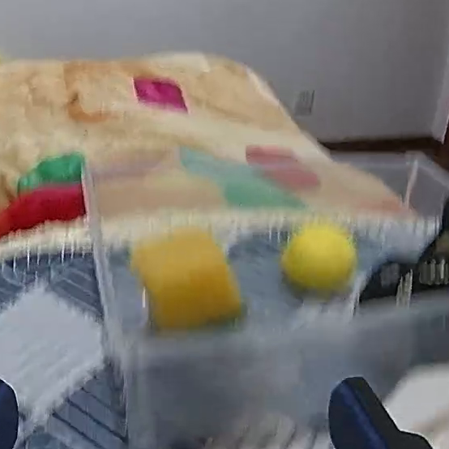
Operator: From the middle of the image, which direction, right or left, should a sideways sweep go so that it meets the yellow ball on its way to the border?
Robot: right
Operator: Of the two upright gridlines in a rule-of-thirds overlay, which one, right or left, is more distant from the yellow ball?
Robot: left
